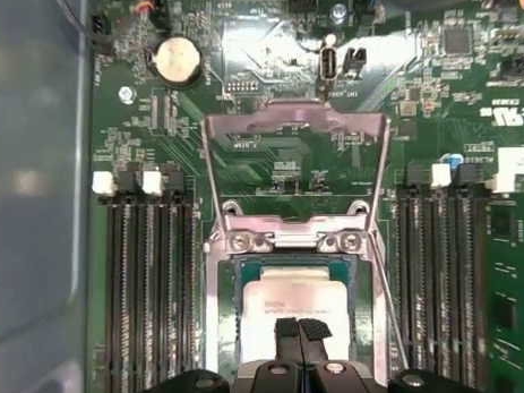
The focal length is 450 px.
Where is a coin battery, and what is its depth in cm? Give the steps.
Position in the image: (178, 60)
Edges: (159, 44), (196, 81)
Apparent span = √((196 - 159)² + (81 - 44)²) = 52 px
Physical span ≈ 2.3 cm
Depth = focal length × physical span / apparent span = 450 × 2.3 / 52 = 19.9 cm
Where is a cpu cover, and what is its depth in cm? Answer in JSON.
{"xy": [297, 119], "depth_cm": 19.6}
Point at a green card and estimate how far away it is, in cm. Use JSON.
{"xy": [506, 309], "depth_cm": 16.8}
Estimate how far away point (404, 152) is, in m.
0.194
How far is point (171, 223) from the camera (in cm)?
19.4
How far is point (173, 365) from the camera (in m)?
0.189
